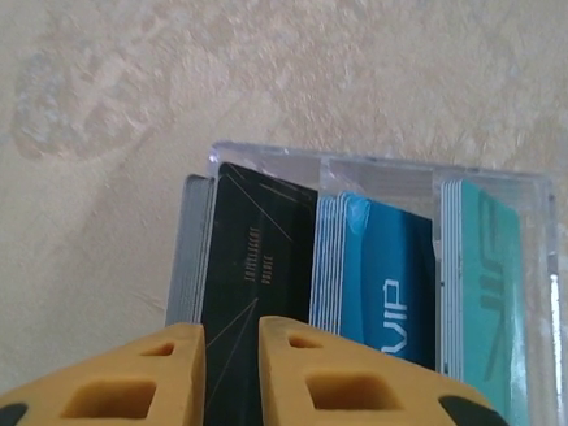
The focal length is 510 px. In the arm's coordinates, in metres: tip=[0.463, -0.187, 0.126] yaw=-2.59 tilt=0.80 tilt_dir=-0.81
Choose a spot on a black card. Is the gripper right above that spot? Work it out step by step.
Black card: pixel (259, 275)
Where the gripper would land: (288, 333)
Offset right in the image ≈ -0.001 m
Offset up in the image ≈ 0.016 m
Image right, in the arm's axes = (cos(yaw), sin(yaw)) = (cos(-2.59), sin(-2.59)) = (-0.852, -0.524)
Image up, in the arm's axes = (-sin(yaw), cos(yaw)) = (0.524, -0.852)
Move = offset right × image right + offset up × image up = -0.001 × (-0.852, -0.524) + 0.016 × (0.524, -0.852) = (0.009, -0.013) m
New position = tip + move = (0.463, -0.187) + (0.009, -0.013) = (0.472, -0.200) m
Length of the move = √(0.009² + (-0.013)²) = 0.016 m
Lined up (within 0.02 m)? 0.016 < 0.02, so yes
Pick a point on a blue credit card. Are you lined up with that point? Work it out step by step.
Blue credit card: pixel (389, 313)
Where the gripper would land: (288, 333)
Offset right in the image ≈ 0.034 m
Offset up in the image ≈ 0.006 m
Image right, in the arm's axes = (cos(yaw), sin(yaw)) = (cos(-2.59), sin(-2.59)) = (-0.852, -0.524)
Image up, in the arm's axes = (-sin(yaw), cos(yaw)) = (0.524, -0.852)
Move = offset right × image right + offset up × image up = 0.034 × (-0.852, -0.524) + 0.006 × (0.524, -0.852) = (-0.026, -0.023) m
New position = tip + move = (0.463, -0.187) + (-0.026, -0.023) = (0.437, -0.210) m
Length of the move = √((-0.026)² + (-0.023)²) = 0.035 m
Lined up (within 0.02 m)? 0.035 ≥ 0.02, so no
